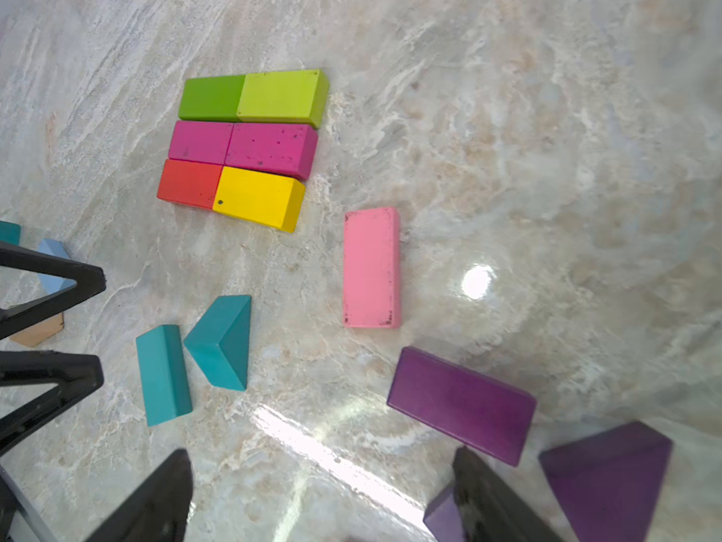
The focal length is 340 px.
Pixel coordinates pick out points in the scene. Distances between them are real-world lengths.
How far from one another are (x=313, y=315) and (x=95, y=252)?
0.230m

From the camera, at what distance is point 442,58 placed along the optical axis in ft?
0.660

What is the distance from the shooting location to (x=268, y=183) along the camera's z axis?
0.212m

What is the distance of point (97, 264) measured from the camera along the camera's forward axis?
28.3 cm

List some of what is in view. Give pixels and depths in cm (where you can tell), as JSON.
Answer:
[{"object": "light blue block", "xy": [53, 248]}, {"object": "purple wedge", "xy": [608, 489], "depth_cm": 12.7}, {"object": "loose pink block", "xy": [372, 267], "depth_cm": 18.1}, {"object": "purple block", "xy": [462, 406], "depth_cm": 15.9}, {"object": "flat rectangle", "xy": [242, 149], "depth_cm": 22.3}]

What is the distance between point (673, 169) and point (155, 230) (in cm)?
31.8

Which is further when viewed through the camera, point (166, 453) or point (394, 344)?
point (166, 453)

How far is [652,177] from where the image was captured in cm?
16.1

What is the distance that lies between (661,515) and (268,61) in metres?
0.315

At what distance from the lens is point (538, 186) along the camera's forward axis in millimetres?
176

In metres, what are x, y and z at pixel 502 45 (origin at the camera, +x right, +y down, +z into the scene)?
(0.075, -0.112, 0.190)

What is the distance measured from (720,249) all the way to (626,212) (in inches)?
1.29

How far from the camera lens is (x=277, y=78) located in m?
0.221

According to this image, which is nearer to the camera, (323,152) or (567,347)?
(567,347)

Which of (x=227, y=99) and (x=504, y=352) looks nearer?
(x=504, y=352)

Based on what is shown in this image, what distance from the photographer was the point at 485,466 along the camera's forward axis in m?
0.085

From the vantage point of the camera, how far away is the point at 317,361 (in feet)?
0.658

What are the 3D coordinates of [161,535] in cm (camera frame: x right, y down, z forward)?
(-4.6, 5.7, 7.3)
